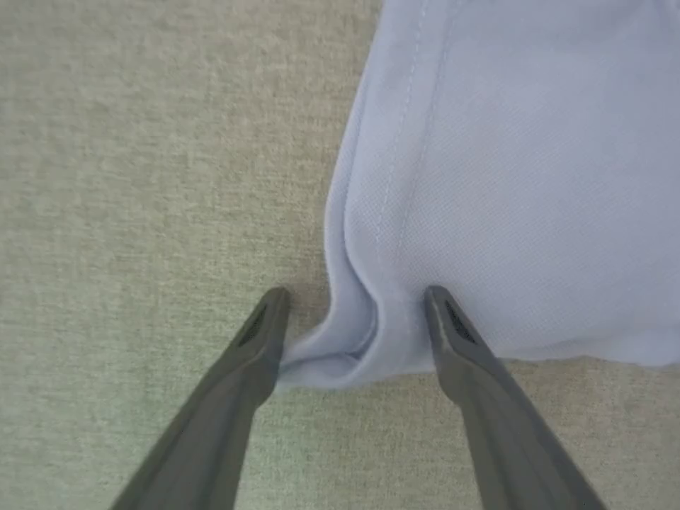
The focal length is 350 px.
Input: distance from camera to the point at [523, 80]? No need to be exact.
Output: 9 centimetres
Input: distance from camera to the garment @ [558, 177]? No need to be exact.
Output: 10 centimetres
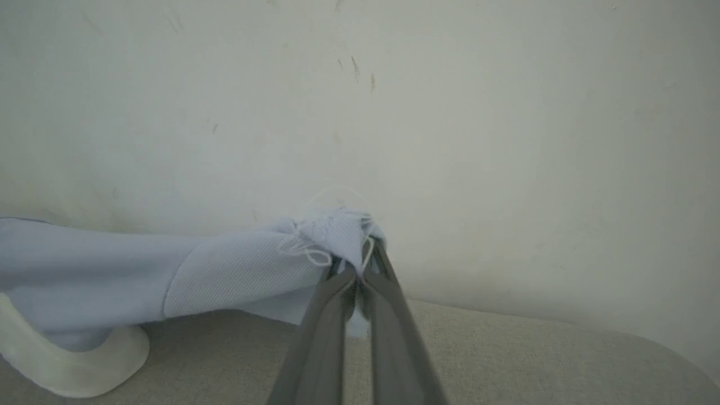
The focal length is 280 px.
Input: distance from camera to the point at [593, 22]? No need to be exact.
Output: 22 centimetres
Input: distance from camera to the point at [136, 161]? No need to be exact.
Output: 36 centimetres
